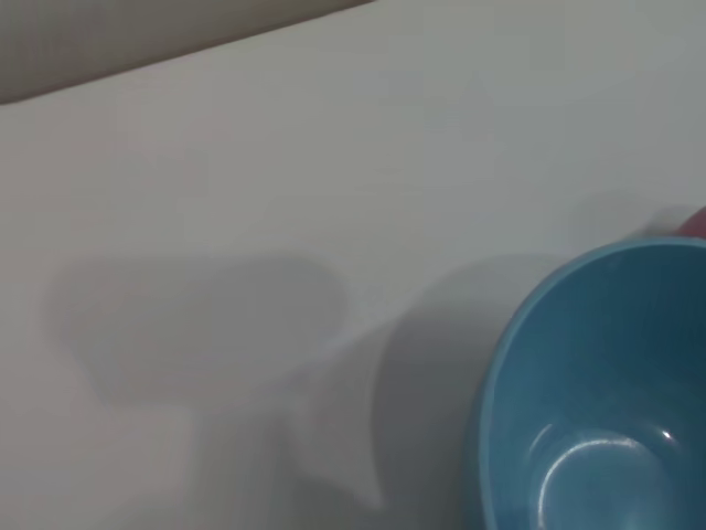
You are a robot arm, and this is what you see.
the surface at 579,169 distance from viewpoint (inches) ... 12.3
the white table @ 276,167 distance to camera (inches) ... 11.2
